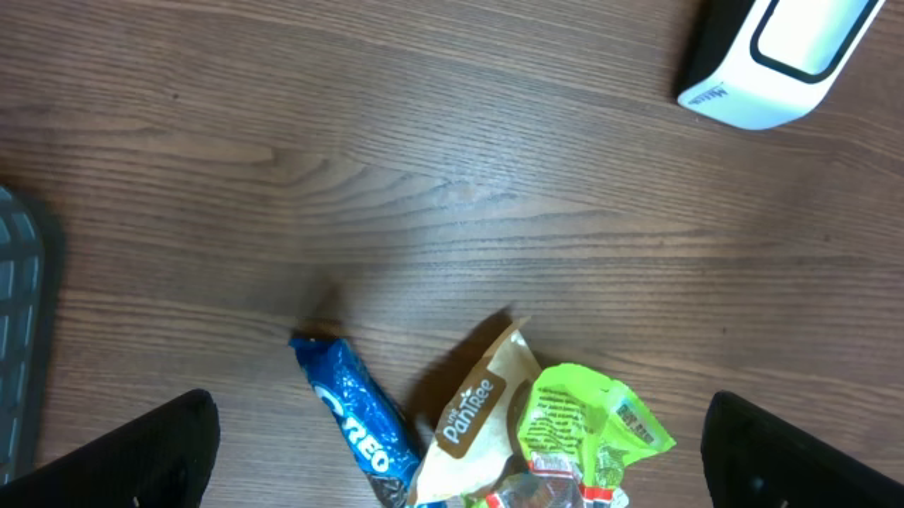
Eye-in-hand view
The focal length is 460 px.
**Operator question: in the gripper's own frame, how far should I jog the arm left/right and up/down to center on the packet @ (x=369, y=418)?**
The sideways and vertical offset from the gripper's axis to the packet @ (x=369, y=418) is 6.0 centimetres left and 17.8 centimetres down.

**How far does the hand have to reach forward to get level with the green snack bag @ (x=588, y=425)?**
The axial distance from the jaws to the green snack bag is 15.7 centimetres.

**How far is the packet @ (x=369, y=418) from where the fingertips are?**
Distance from the claw tips to the packet @ (x=369, y=418) is estimated at 25.5 centimetres.

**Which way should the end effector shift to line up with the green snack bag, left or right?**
Relative to the gripper, the green snack bag is on the right.

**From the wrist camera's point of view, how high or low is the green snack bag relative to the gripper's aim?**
The gripper's vertical error to the green snack bag, expressed in its own frame, is 16.8 centimetres down.

